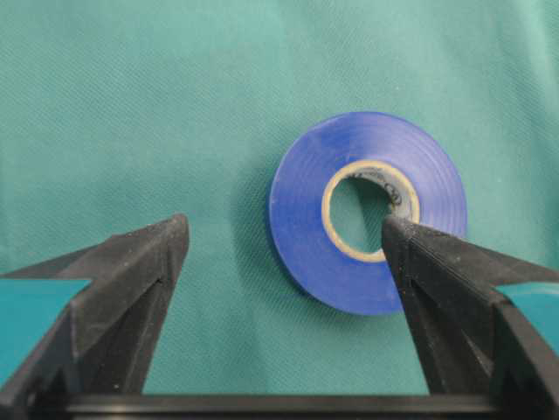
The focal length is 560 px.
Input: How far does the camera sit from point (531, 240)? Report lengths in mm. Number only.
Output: 235
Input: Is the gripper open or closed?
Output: Open
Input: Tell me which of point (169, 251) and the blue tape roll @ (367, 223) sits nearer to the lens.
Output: point (169, 251)
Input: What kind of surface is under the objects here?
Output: Green fabric
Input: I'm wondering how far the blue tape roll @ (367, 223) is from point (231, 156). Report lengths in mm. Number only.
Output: 60
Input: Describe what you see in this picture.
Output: A roll of blue tape lies on green fabric, with two dark gripper fingers reaching in from the bottom of the view.
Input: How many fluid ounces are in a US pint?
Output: 16 fluid ounces
